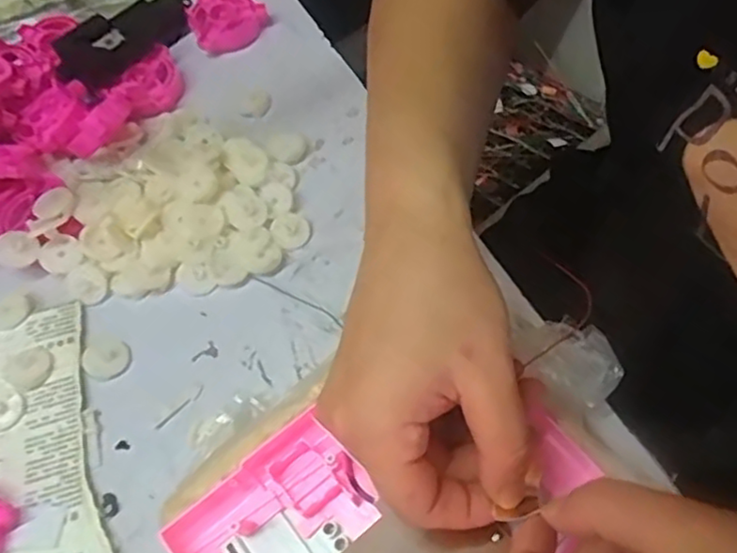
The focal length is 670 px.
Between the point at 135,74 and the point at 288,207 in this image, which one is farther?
the point at 135,74

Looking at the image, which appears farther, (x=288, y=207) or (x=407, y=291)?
(x=288, y=207)

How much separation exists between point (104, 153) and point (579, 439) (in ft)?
1.139

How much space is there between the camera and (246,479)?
0.310 m

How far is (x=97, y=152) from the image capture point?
1.495 ft

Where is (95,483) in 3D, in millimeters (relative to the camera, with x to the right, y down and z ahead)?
(-136, 106, 357)

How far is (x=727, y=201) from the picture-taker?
9.48 inches

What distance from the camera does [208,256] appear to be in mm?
409

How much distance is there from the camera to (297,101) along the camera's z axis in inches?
18.56

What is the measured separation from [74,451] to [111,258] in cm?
11.2

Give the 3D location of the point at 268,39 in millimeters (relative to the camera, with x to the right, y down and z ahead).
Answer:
(-70, -173, 511)

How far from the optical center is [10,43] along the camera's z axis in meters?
0.516

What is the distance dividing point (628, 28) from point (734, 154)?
78mm

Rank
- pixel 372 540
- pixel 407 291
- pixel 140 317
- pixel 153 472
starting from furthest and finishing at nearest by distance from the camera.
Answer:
pixel 140 317, pixel 153 472, pixel 372 540, pixel 407 291

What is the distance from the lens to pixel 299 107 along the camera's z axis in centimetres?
46.9

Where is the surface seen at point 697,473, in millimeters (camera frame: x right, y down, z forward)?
(186, 112, 353)

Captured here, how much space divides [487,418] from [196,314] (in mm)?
217

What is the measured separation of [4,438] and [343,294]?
7.46 inches

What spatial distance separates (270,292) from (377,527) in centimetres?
16.1

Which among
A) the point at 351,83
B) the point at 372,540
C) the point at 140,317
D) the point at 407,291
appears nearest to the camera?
the point at 407,291

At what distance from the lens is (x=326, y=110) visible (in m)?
0.464

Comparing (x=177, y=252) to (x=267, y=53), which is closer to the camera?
(x=177, y=252)

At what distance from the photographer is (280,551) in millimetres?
298
